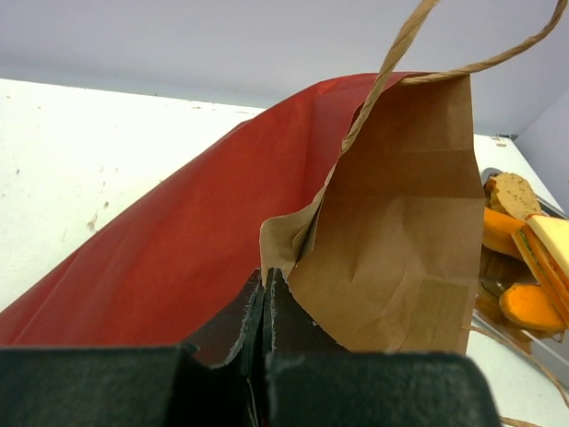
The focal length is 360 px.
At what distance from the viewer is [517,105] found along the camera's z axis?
0.736 meters

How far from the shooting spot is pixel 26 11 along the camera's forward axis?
44.8 centimetres

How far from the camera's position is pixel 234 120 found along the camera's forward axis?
55.9cm

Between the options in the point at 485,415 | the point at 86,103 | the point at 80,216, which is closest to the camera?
the point at 485,415

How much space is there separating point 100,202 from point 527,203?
655mm

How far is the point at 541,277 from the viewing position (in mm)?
466

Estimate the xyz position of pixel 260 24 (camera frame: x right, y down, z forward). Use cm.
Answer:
(-3.4, -26.8, 50.9)

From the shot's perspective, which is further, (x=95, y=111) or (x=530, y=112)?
(x=530, y=112)

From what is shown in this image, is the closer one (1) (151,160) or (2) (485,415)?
(2) (485,415)

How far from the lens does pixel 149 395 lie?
31 mm

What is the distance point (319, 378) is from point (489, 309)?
0.534 meters

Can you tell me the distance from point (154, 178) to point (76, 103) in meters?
0.162

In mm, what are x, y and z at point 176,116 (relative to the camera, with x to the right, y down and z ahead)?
(-158, -142, 530)

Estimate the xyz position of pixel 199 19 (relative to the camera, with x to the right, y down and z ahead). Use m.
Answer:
(-0.116, -0.264, 0.491)

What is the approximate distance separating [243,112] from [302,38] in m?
0.142

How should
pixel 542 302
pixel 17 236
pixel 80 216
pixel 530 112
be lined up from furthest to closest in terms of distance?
pixel 530 112, pixel 542 302, pixel 80 216, pixel 17 236

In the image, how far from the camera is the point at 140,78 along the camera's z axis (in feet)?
1.793

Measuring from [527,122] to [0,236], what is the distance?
0.958 meters

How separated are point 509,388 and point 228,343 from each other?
0.478 metres

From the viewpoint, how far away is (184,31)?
50.1 cm

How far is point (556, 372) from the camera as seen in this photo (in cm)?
44.7

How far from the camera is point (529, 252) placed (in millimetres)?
474

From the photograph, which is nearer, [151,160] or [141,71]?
[151,160]
